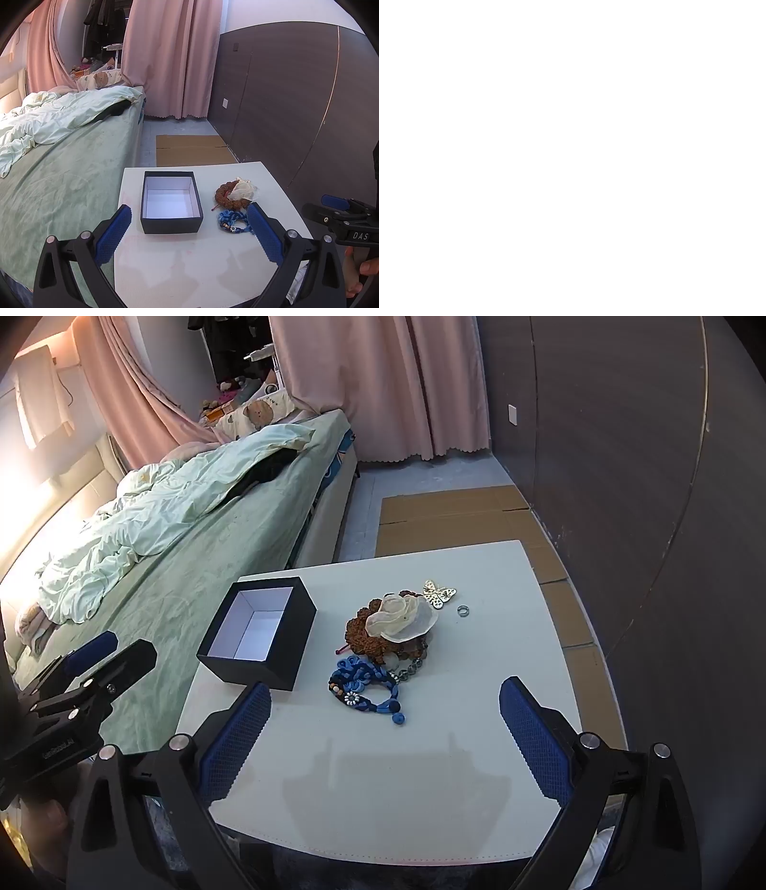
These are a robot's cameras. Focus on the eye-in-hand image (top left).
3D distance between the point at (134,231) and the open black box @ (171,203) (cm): 10
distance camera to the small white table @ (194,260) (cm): 22
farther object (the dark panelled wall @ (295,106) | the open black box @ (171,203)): dark panelled wall
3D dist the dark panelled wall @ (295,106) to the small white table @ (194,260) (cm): 83
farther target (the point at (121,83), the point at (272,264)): point at (121,83)
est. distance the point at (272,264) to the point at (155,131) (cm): 150
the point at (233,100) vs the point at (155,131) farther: point at (155,131)
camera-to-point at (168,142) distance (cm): 136
